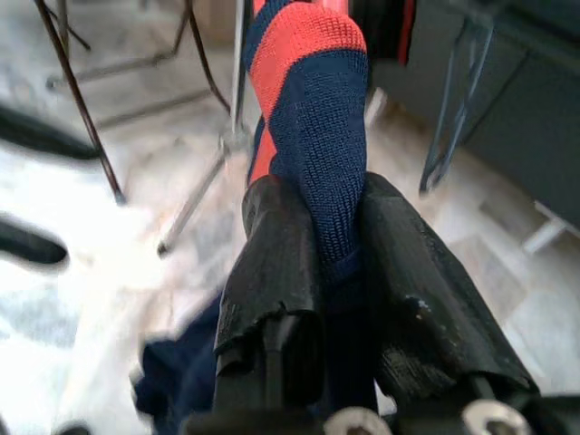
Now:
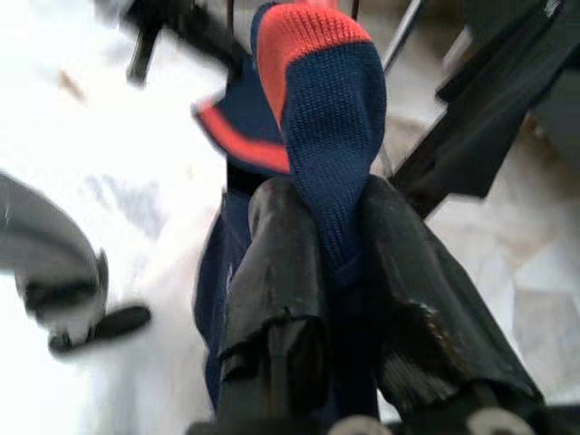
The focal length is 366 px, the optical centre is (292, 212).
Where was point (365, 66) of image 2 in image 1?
on the gripper
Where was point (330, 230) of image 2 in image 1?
on the gripper
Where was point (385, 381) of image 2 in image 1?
on the gripper
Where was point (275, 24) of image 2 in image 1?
moved
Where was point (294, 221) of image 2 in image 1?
on the gripper
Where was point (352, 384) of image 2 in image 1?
on the gripper
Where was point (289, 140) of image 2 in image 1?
on the gripper
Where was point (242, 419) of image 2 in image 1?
on the gripper
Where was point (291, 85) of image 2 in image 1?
on the gripper
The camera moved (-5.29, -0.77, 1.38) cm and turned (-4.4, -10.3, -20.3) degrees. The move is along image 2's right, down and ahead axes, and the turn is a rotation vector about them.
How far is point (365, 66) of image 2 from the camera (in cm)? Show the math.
In image 1: it moves with the camera, so can't triangulate
Depth ≈ 7.2 cm
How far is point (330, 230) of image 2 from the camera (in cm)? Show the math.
In image 1: it moves with the camera, so can't triangulate
Depth ≈ 6.8 cm
